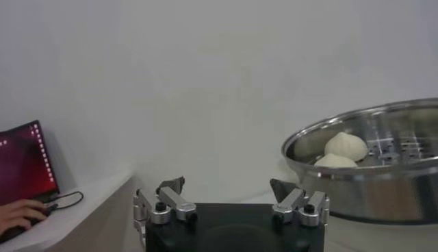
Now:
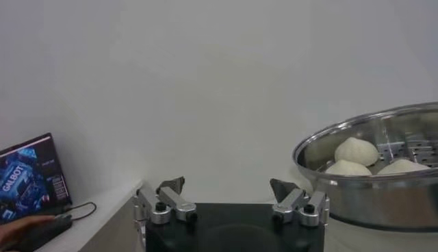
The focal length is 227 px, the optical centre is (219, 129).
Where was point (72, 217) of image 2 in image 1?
[59, 206]
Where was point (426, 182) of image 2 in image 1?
[410, 174]
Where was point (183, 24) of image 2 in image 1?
[178, 14]
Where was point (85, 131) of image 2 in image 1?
[74, 120]
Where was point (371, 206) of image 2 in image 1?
[356, 198]
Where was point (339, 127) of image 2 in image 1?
[330, 122]
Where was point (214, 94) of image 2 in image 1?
[207, 86]
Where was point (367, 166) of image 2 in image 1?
[356, 161]
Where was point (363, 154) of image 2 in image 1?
[353, 149]
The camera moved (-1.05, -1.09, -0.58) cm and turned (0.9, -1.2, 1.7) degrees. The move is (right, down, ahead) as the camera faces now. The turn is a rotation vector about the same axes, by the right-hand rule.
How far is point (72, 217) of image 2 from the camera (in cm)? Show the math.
Match in image 1: (59, 206)
Lens distortion: small
Corrected for the turn = (59, 206) rotated by (-0.9, 1.2, -1.7) degrees = (68, 213)
Disparity in x = 68 - 72 = -4 px, too small to triangulate
Depth ~ 59.7 cm
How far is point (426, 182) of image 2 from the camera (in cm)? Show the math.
Match in image 1: (410, 174)
Lens distortion: small
Corrected for the turn = (410, 174) rotated by (-0.9, 1.2, -1.7) degrees = (420, 173)
Disparity in y = 173 - 182 = -9 px, too small to triangulate
Depth ~ 23.7 cm
